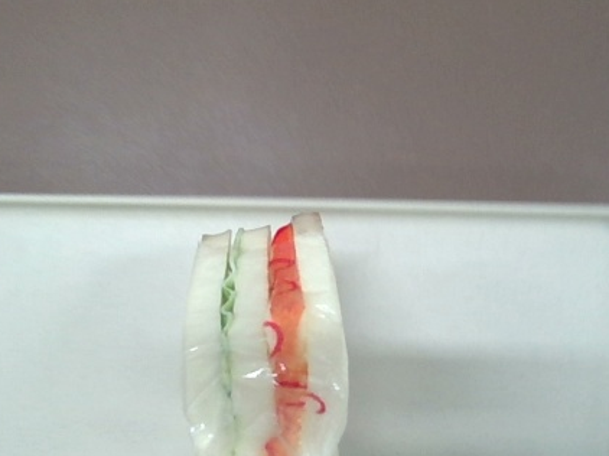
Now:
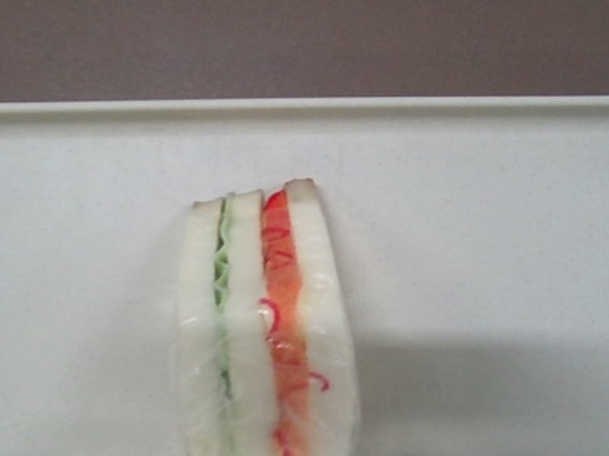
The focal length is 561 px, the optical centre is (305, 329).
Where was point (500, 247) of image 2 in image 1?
[492, 311]
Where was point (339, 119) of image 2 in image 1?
[377, 214]
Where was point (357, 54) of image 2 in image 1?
[391, 168]
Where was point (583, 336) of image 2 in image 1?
[552, 378]
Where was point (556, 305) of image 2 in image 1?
[532, 355]
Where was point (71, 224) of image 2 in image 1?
[175, 285]
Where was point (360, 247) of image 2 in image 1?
[388, 308]
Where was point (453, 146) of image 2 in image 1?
[460, 237]
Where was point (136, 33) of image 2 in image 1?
[229, 148]
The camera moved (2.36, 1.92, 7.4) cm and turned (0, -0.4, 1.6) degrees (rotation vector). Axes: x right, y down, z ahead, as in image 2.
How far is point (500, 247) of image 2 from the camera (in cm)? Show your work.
In image 1: (492, 311)
Lens distortion: small
With the camera's turn undone = (492, 311) rotated by (0, 0.4, -1.6) degrees = (496, 306)
Parallax in y = 306 − 247 = 59 px
Pixels from centre = 306 − 329 = -23 px
Depth = (focal length × move down − pixels from centre × move ahead) / parallax = (561 × 1.92 − (-23) × 7.4) / 59 = (1077.12 − (-170.2)) / 59 = 1247.32 / 59 = 21.1 cm
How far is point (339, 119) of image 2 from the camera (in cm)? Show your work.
In image 1: (377, 214)
Lens distortion: small
With the camera's turn undone = (377, 214) rotated by (0, 0.4, -1.6) degrees = (378, 212)
Parallax in y = 212 − 119 = 93 px
Pixels from centre = 212 − 329 = -117 px
Depth = (focal length × move down − pixels from centre × move ahead) / parallax = (561 × 1.92 − (-117) × 7.4) / 93 = (1077.12 − (-865.8)) / 93 = 1942.92 / 93 = 20.9 cm
